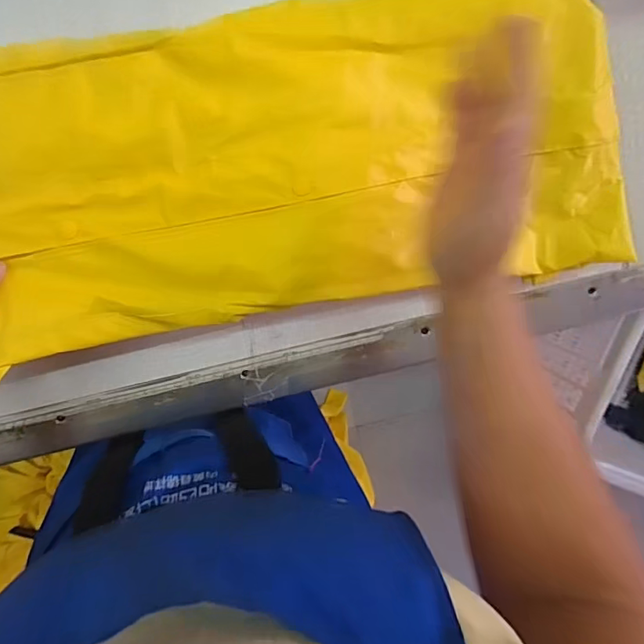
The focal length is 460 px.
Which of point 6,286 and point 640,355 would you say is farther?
point 640,355

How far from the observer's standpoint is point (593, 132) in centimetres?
41.9

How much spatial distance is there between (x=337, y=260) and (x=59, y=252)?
0.217 metres

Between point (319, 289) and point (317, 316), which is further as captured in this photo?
point (317, 316)

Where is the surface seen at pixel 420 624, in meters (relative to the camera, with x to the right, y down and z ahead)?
(0.034, 0.111, 0.208)

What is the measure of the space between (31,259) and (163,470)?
7.88 inches

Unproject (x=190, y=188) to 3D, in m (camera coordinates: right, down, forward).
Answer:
(-0.100, -0.102, 0.326)

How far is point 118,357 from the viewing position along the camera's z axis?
43.1cm

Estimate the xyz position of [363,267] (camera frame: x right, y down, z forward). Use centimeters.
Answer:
(3.1, -4.7, 37.6)

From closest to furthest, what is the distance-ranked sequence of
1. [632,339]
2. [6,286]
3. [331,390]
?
[6,286] < [632,339] < [331,390]

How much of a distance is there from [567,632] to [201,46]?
43.3 centimetres

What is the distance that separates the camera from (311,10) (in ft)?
1.048

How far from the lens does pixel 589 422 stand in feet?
3.961

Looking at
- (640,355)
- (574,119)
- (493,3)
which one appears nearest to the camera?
(493,3)

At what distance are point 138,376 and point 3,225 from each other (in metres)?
0.196

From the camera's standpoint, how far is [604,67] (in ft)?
1.325

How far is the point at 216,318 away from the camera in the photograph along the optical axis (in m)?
0.355

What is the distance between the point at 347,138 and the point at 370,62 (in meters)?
0.060

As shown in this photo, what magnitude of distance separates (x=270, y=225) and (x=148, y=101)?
131 millimetres

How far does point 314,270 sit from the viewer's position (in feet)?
1.180

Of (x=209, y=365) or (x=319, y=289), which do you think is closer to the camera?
(x=319, y=289)

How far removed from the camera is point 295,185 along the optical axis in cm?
33.8

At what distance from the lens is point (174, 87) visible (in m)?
0.303
